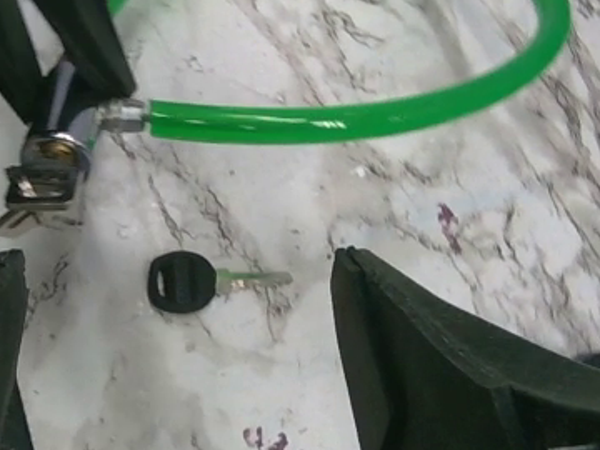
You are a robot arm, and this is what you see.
Operator: Sideways, where's the key compared to the fingertips? Tell me briefly.
Robot: 0.5 centimeters to the left, roughly.
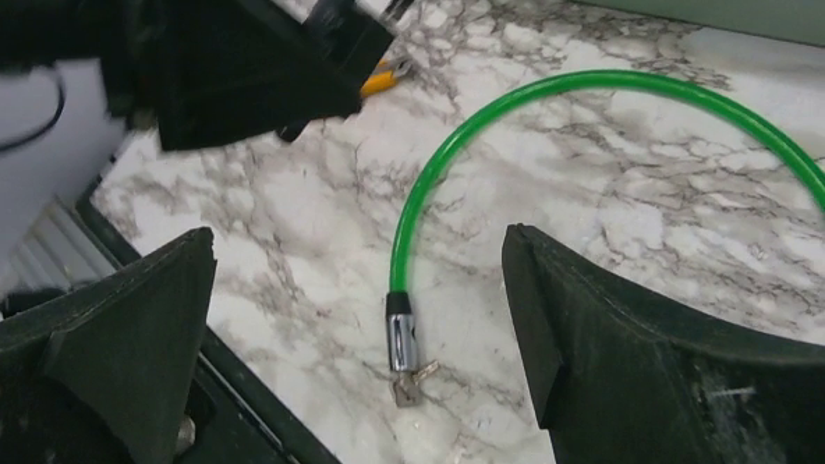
Operator: Sideways, where's the padlock compared to the fingertips? Tell me briefly.
Robot: 0.5 centimeters to the left, roughly.
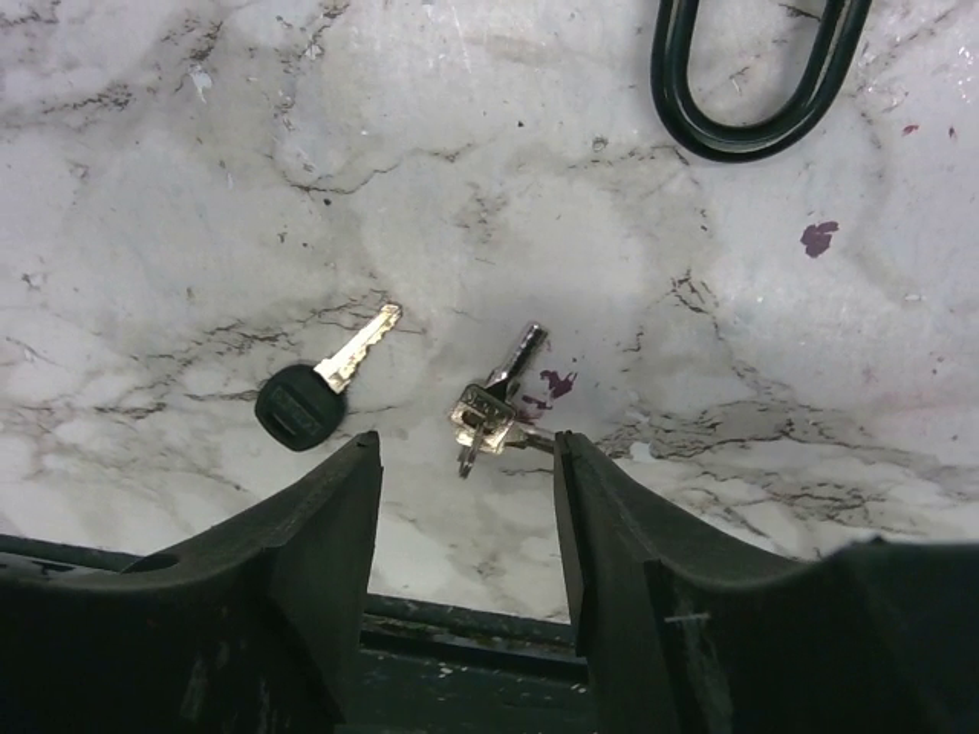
Operator: Sideways, where's the key @ <300, 405> compared to the fingertips? Tell me briefly.
Robot: 5.6 centimeters to the left, roughly.
